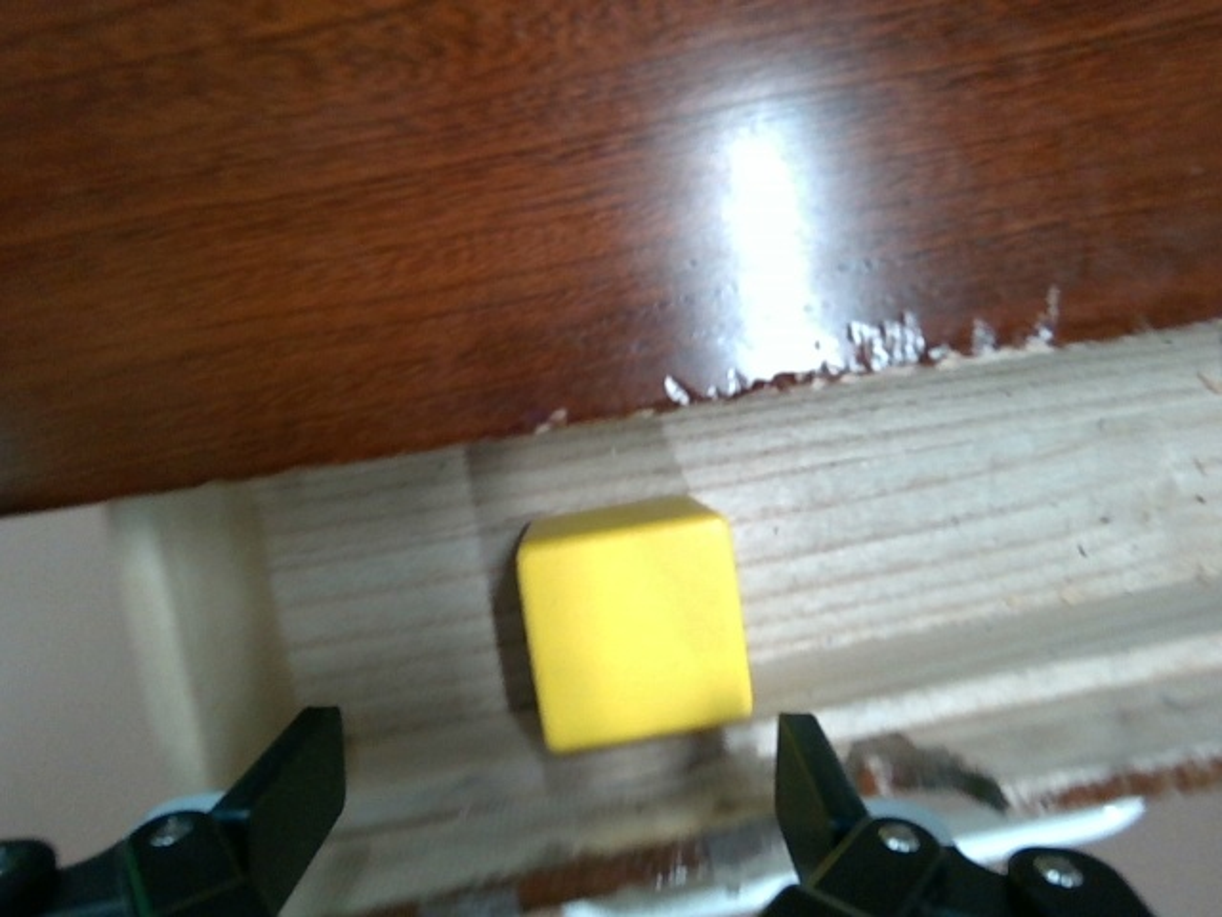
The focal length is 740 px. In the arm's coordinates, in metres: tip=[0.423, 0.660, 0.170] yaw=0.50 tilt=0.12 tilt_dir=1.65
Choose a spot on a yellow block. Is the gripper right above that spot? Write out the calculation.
Yellow block: at (631, 587)
Spot straight below the gripper: (567, 723)
Gap right in the image ≈ 0.015 m
Gap up in the image ≈ 0.032 m
Image right, in the arm's axes = (cos(yaw), sin(yaw)) = (cos(0.50), sin(0.50)) = (0.878, 0.479)
Image up, in the arm's axes = (-sin(yaw), cos(yaw)) = (-0.479, 0.878)
Move = gap right × image right + gap up × image up = 0.015 × (0.878, 0.479) + 0.032 × (-0.479, 0.878) = (-0.002, 0.035) m
Goal = tip + move = (0.423, 0.660) + (-0.002, 0.035) = (0.421, 0.695) m
Distance to move = √((-0.002)² + 0.035²) = 0.035 m
Lined up (within 0.02 m)? 0.035 ≥ 0.02, so no
